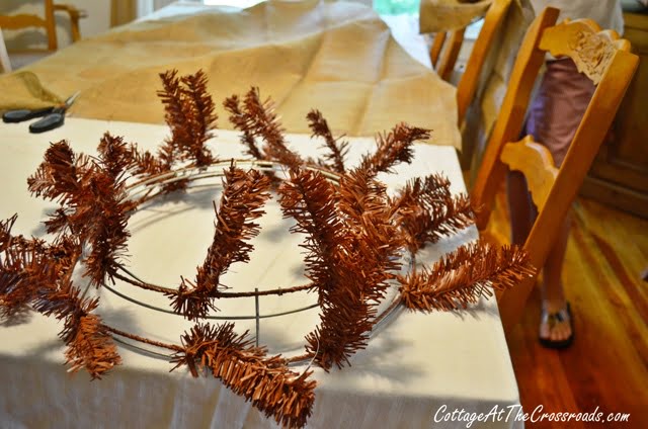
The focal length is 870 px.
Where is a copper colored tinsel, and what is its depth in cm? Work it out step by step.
Position in the image: (225, 240)
Opposite edges: (190, 319), (257, 171)
Size in the image = sqrt((257 - 190)^2 + (319 - 171)^2) = 162 px
Real size ≈ 18.9 cm
Distance from the camera = focal length * real size / size in the image = 870 * 18.9 / 162 = 101.5 cm
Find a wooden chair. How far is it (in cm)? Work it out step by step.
Position in the image: (535, 157)
Opposite edges: (504, 324), (586, 20)
Size in the image = sqrt((586 - 504)^2 + (324 - 20)^2) = 315 px
Real size ≈ 53.3 cm
Distance from the camera = focal length * real size / size in the image = 870 * 53.3 / 315 = 147.2 cm
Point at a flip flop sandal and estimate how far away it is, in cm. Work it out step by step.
Position in the image: (554, 321)
Opposite edges: (554, 348), (567, 303)
Size in the image = sqrt((567 - 554)^2 + (348 - 303)^2) = 47 px
Real size ≈ 11.8 cm
Distance from the camera = focal length * real size / size in the image = 870 * 11.8 / 47 = 218.4 cm
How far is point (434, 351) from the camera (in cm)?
110.2
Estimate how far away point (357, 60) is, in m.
2.132
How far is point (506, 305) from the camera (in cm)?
150.1
